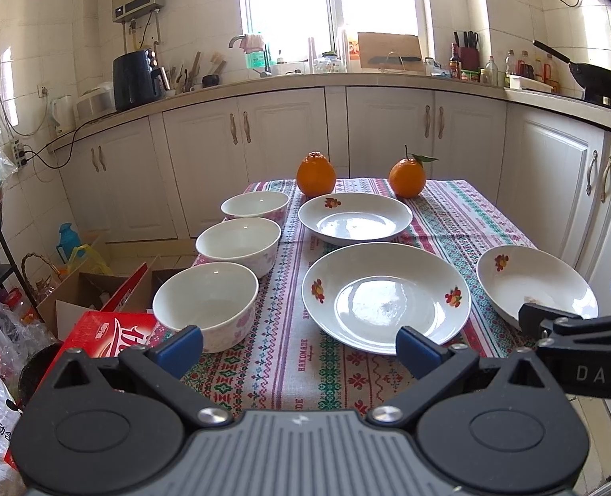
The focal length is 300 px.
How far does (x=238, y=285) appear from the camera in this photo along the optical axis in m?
0.308

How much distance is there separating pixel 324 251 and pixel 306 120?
91.5 centimetres

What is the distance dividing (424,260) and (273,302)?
19.0cm

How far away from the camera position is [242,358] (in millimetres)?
266

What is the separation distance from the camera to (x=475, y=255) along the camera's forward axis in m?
0.397

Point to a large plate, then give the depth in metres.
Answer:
(385, 295), 0.327 metres

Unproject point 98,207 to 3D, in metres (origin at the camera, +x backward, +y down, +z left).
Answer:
(-1.431, -0.254, 1.220)

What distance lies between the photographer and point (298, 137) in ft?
3.965

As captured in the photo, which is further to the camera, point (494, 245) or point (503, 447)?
point (494, 245)

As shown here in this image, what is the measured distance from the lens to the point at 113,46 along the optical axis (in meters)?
1.307

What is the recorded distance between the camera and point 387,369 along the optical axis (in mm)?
244

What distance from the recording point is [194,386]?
0.770ft

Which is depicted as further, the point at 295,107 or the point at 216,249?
the point at 295,107

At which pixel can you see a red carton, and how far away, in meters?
(104, 335), 0.475 meters

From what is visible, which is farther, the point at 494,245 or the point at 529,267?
the point at 494,245

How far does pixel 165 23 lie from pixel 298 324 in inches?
77.62

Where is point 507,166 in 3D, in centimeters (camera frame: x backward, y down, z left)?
(-111.0, -38.8, -94.0)

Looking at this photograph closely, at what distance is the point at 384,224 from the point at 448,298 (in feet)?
0.646

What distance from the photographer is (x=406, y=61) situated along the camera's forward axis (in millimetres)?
1315
